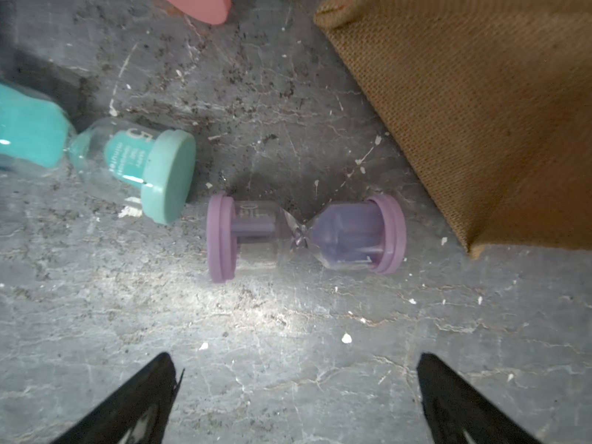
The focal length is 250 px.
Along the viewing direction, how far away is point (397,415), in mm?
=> 198 mm
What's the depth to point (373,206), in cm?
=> 13.9 cm
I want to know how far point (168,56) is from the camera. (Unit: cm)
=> 13.6 cm
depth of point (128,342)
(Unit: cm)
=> 15.6 cm
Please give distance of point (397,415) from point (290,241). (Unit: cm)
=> 16.6 cm
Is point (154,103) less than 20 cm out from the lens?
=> yes
